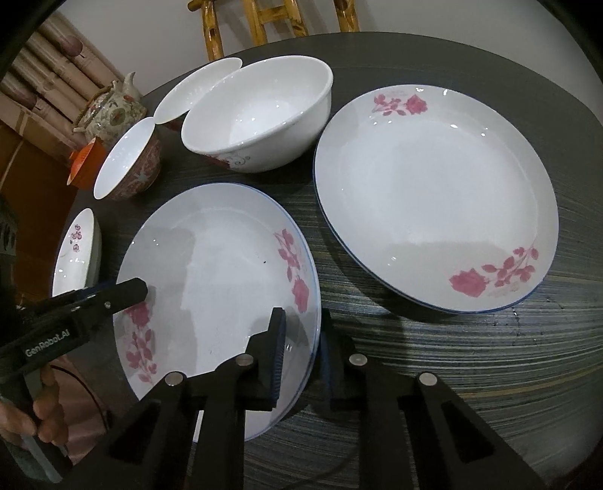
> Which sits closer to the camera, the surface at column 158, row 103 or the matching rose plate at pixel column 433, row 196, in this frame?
The matching rose plate at pixel column 433, row 196.
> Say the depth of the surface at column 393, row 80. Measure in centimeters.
17.9 cm.
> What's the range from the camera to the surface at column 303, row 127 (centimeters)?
11.8 cm.
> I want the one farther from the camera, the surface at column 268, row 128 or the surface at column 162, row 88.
The surface at column 162, row 88.
